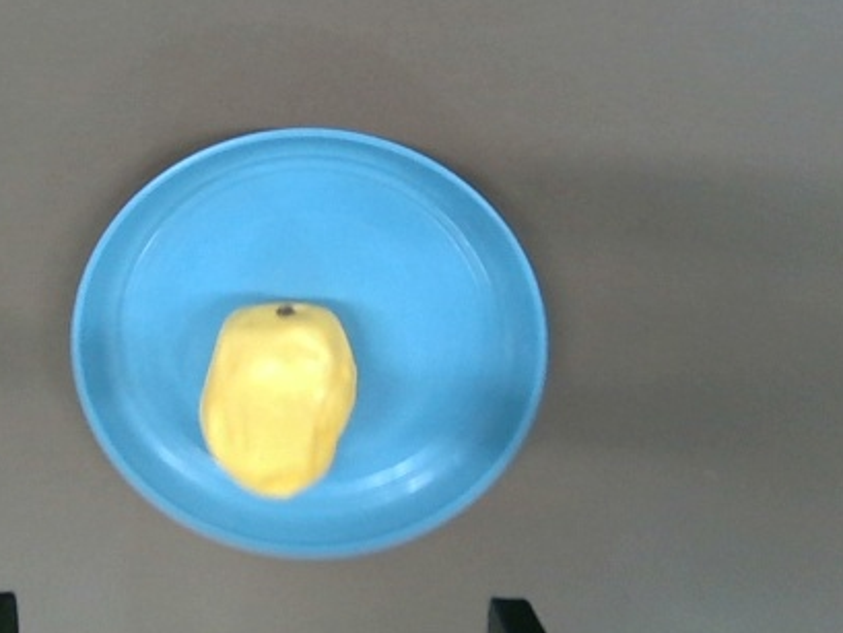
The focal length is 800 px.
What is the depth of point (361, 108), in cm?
31.6
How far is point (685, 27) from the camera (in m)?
0.301
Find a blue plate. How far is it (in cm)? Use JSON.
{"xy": [450, 302], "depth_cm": 33.9}
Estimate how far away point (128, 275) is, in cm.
33.5
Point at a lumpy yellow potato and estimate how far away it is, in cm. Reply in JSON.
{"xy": [279, 398], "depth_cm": 30.6}
